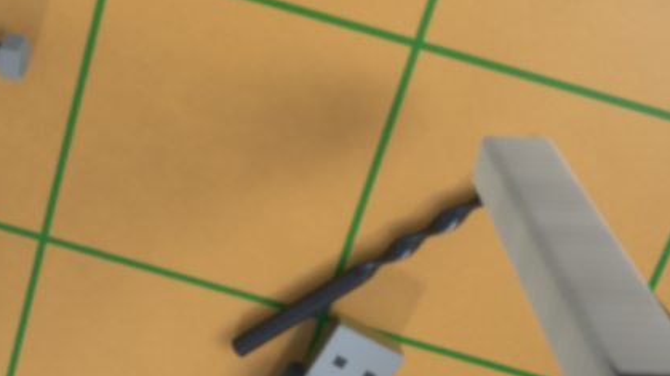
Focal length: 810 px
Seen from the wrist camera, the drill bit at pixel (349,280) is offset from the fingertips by 2.2 centimeters to the right.
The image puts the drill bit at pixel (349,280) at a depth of 12.8 centimeters.
